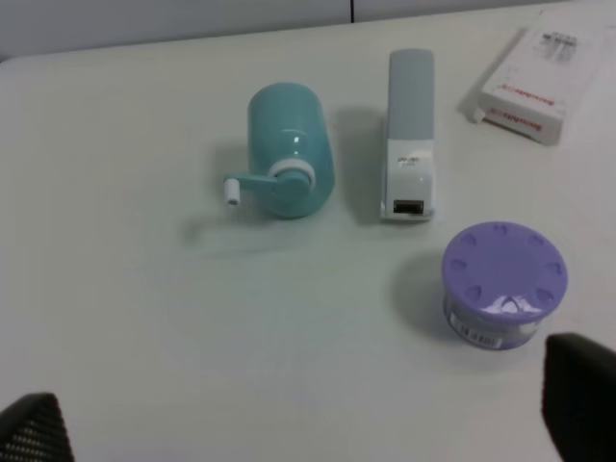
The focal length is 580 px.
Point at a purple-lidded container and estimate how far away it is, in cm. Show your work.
Location: (505, 283)
Edges: (504, 222), (504, 349)
Size in the image = 349 - 222 = 127 px
Real size ≈ 8.5 cm
Distance = focal length × real size / size in the image = 580 × 8.5 / 127 = 38.8 cm
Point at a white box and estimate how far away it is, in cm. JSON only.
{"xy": [534, 81], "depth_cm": 52.4}
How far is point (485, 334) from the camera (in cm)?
38.5
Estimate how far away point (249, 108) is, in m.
0.460
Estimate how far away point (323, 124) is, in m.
0.457
